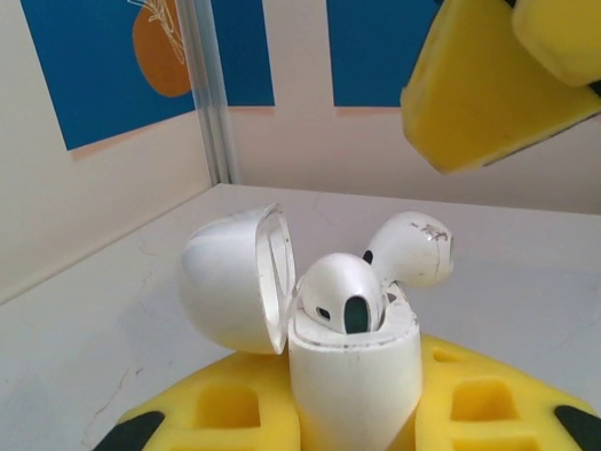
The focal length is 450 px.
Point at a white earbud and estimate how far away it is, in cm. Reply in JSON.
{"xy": [411, 248], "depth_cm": 8.4}
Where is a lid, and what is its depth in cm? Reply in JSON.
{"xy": [238, 268], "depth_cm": 6.1}
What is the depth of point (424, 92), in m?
0.112
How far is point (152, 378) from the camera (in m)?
0.363
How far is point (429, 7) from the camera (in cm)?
62.5
